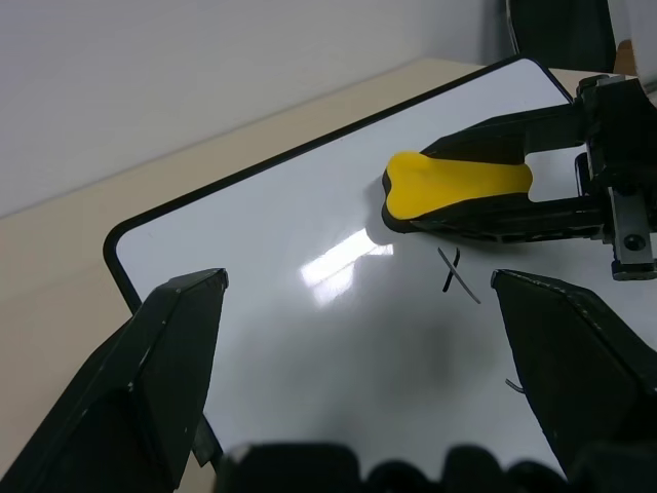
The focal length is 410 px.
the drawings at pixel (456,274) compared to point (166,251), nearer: point (166,251)
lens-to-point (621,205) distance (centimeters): 14
